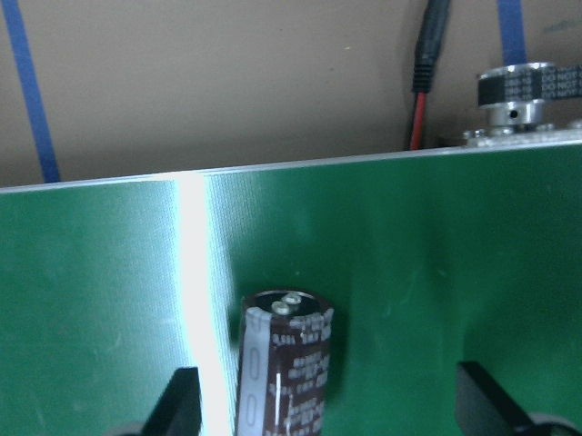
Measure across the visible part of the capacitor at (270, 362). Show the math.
True size ≈ 3.2 cm
Edge pixels: (238, 360), (328, 367)
Size in pixels = √((328 - 238)² + (367 - 360)²) = 90 px
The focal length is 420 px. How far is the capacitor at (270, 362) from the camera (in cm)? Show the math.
Depth = focal length · true size / size in pixels = 420 · 3.2 / 90 = 14.9 cm
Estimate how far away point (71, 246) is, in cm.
16.6
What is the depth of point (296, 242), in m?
0.154
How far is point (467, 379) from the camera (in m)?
0.128
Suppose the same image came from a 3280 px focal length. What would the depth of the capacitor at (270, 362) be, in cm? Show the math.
Depth = focal length · true size / size in pixels = 3280 · 3.2 / 90 = 116.6 cm
